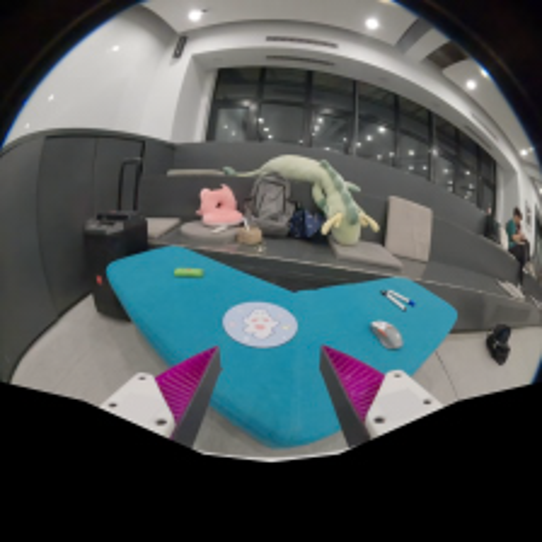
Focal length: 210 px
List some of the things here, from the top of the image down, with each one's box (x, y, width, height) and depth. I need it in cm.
- green dragon plush toy: [223, 155, 157, 89]; 120.9 cm
- black rolling speaker: [85, 157, 63, 165]; 74.6 cm
- gray backpack: [244, 174, 51, 63]; 138.8 cm
- pink plush toy: [196, 184, 46, 41]; 150.2 cm
- beige seat cushion: [385, 196, 48, 65]; 140.4 cm
- dark blue bag: [288, 208, 36, 32]; 141.2 cm
- beige seat cushion: [148, 218, 33, 22]; 132.4 cm
- small brown box: [237, 227, 24, 17]; 123.3 cm
- beige seat cushion: [329, 237, 73, 34]; 125.0 cm
- round white mouse pad: [223, 302, 75, 46]; 54.3 cm
- silver computer mouse: [370, 322, 34, 26]; 50.2 cm

